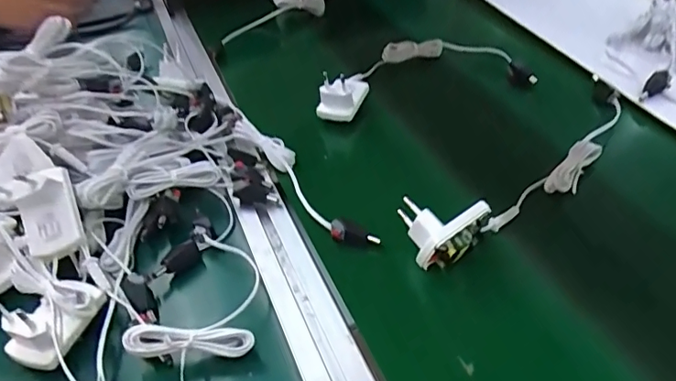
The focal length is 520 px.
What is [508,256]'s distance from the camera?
40.4 centimetres

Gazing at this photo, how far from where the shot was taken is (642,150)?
467 mm

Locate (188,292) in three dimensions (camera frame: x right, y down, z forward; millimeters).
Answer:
(-116, 79, 404)

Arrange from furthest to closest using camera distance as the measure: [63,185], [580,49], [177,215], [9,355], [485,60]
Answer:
[580,49]
[485,60]
[177,215]
[63,185]
[9,355]

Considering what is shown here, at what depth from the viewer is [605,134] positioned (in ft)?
1.573

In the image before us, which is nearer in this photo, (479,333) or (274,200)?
(479,333)

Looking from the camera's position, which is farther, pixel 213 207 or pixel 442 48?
pixel 442 48

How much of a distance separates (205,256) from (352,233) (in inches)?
4.63

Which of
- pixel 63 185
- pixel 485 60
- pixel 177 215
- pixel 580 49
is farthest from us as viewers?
pixel 580 49

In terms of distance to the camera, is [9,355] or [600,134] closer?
[9,355]

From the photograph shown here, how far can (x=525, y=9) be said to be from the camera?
91.4 cm

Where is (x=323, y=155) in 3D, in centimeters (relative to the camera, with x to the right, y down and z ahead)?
(-1.4, -3.3, 49.6)

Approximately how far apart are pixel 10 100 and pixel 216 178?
183 mm

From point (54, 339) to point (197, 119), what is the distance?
26.4cm

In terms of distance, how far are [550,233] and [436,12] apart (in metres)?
0.533

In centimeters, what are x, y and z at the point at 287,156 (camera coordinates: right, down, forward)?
(-4.9, -3.3, 50.0)

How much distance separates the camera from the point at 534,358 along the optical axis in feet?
1.314

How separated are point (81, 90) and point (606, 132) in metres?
0.474

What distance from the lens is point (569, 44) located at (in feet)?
3.181

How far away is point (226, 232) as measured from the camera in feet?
1.381

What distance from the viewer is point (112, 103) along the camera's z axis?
0.488m

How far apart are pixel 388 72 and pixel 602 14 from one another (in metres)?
0.552

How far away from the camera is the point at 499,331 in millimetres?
397
